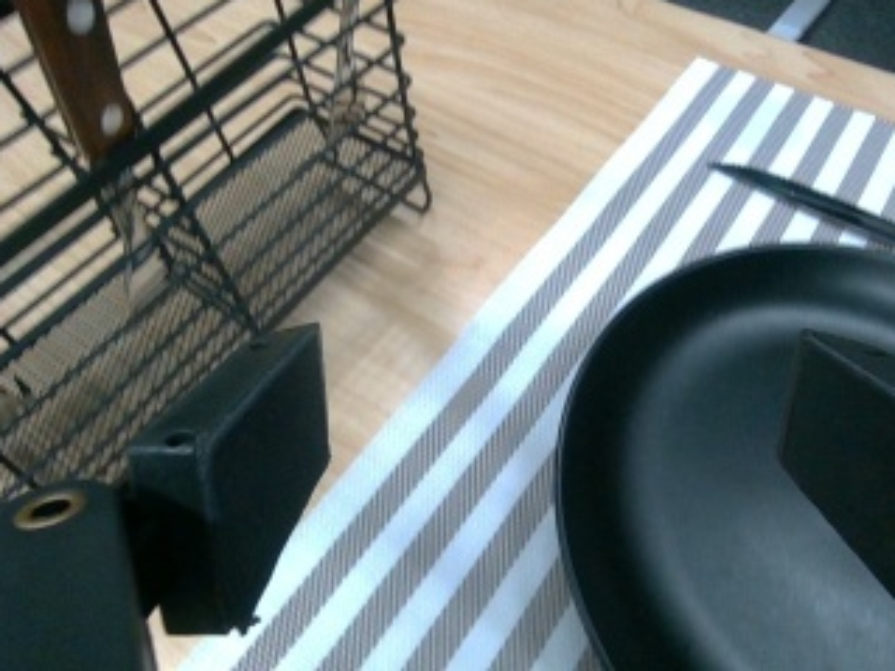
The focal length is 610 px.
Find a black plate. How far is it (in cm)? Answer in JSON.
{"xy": [719, 579], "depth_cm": 20.1}
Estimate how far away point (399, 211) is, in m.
0.304
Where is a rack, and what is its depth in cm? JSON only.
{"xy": [46, 366], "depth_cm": 25.9}
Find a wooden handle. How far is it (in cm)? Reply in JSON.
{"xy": [91, 57], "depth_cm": 12.5}
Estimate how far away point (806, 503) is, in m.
0.213
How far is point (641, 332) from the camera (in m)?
0.237
